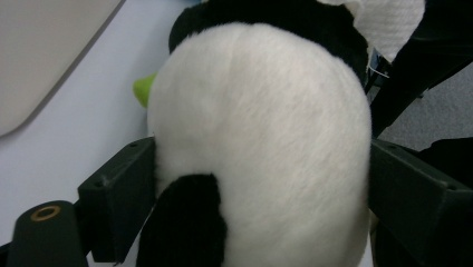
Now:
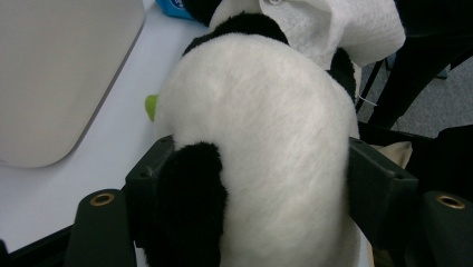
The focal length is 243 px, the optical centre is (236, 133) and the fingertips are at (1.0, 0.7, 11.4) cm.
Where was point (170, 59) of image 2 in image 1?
[152, 30]
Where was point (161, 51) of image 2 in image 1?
[143, 20]
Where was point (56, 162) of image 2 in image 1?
[4, 136]
